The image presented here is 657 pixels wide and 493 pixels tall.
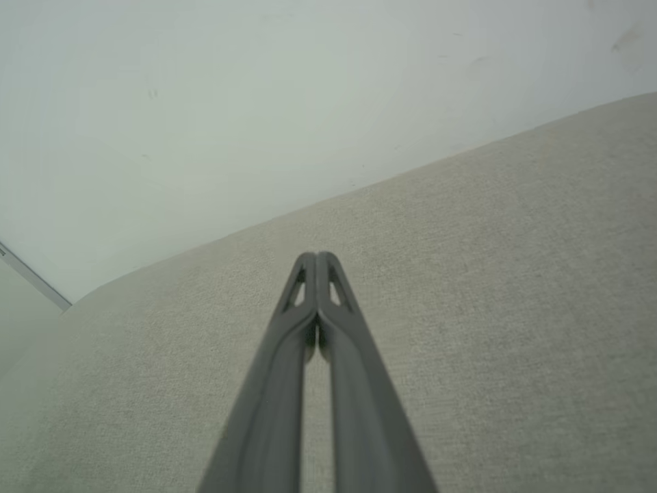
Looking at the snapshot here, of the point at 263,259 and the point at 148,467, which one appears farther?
the point at 263,259

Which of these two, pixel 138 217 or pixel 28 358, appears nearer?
pixel 28 358

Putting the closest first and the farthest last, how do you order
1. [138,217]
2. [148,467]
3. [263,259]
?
[148,467]
[263,259]
[138,217]

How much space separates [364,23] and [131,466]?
634 mm

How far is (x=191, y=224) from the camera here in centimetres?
78.7

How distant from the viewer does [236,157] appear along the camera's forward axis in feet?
2.214

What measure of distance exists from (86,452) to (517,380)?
37.6cm

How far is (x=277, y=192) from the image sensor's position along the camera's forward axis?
71.1 cm

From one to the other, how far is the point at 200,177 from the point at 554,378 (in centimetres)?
69.4

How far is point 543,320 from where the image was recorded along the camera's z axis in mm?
225

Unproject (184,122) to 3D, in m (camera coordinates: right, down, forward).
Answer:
(-0.284, -0.246, 0.643)

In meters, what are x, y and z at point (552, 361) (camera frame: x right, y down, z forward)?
(0.135, 0.069, 0.204)

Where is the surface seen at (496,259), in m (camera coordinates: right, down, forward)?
(0.137, 0.010, 0.278)

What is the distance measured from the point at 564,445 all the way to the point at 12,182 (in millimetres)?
1124

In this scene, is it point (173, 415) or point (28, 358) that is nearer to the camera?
point (173, 415)

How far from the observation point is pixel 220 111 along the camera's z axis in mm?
623

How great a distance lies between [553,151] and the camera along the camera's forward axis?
369 millimetres

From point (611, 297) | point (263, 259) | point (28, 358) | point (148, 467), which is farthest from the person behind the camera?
point (28, 358)

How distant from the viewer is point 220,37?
549 mm

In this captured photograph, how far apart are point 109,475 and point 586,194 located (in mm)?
480

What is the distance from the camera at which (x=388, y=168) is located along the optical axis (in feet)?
2.144

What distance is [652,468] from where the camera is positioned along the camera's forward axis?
154 millimetres

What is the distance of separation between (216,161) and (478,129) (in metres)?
0.507
